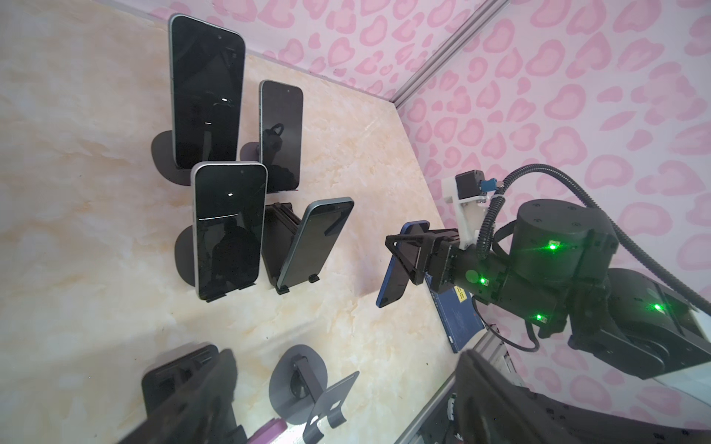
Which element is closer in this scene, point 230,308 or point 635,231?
point 230,308

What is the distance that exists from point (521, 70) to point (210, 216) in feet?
2.51

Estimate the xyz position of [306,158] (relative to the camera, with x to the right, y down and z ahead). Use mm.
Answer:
(-78, -117, 492)

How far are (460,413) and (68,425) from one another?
0.32m

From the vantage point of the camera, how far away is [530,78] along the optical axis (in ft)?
2.00

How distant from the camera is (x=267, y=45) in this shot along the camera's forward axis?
0.53 metres

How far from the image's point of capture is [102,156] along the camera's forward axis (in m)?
0.29

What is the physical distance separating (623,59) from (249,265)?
0.79 meters

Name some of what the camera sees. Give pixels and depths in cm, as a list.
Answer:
- blue-cased phone [389, 288]: 39.3 cm

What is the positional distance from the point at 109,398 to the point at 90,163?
0.23 meters

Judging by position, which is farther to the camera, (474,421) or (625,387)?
(625,387)

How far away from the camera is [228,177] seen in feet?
0.77

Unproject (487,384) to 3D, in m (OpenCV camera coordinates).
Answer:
(0.043, 0.047, 0.076)

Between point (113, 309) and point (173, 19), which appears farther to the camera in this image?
point (113, 309)

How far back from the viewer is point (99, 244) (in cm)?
26.4

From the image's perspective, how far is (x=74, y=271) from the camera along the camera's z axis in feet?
0.81

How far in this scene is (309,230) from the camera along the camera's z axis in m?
0.29

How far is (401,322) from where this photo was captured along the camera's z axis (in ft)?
1.62
